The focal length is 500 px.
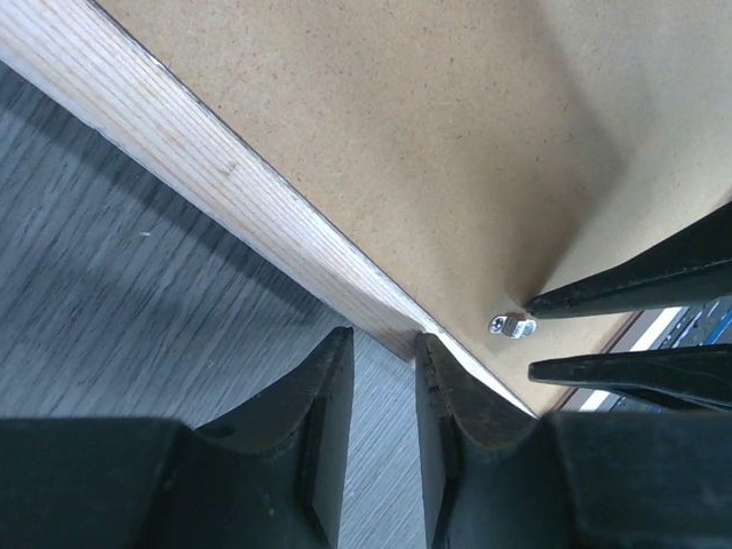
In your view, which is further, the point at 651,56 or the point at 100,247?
the point at 651,56

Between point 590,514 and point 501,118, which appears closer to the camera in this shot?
point 590,514

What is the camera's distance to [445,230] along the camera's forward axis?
15.0 cm

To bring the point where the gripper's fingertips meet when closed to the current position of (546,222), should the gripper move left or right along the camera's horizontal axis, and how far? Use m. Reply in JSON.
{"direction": "right", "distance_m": 0.059}

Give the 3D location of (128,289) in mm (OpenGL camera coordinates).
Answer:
(-56, -4, -119)

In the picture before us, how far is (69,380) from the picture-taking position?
121 mm

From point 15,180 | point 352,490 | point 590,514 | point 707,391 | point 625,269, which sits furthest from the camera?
point 352,490

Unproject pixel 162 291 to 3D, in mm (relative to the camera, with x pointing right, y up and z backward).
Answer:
(-50, -4, -123)

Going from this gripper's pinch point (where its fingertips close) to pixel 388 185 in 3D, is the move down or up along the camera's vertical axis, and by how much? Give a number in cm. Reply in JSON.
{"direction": "up", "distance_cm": 4.3}

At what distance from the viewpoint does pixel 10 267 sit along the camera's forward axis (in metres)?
0.104

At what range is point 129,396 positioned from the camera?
0.430 feet

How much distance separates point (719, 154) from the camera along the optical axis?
21.3cm

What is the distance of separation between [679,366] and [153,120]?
0.144 meters

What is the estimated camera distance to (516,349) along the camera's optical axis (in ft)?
0.647

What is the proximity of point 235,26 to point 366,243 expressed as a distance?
61 mm

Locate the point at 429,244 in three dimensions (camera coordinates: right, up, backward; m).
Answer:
(0.019, 0.009, -0.149)

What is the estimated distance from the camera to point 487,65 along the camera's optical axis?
0.132 metres

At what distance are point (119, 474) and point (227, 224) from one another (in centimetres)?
7.7

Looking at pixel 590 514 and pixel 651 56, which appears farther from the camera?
pixel 651 56

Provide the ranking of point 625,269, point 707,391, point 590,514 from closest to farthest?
point 590,514, point 707,391, point 625,269

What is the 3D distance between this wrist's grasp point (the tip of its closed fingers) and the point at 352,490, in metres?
0.086

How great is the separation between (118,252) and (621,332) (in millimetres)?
222

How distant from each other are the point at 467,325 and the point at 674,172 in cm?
11.3

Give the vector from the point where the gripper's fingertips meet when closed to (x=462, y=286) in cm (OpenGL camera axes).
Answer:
(2.8, 1.5, -1.5)

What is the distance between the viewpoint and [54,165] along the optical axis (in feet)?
0.329

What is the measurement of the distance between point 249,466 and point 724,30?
0.223 meters

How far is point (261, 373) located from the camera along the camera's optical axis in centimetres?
15.0
